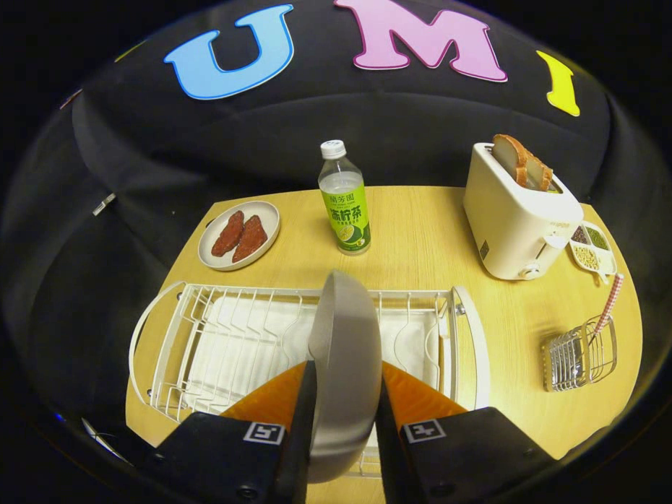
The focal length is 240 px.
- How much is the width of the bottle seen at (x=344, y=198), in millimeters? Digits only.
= 56
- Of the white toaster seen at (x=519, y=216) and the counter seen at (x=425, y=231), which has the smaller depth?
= white toaster
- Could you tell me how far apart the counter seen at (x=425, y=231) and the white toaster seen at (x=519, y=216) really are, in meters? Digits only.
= 0.195
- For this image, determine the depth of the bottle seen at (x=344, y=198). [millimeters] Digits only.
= 298
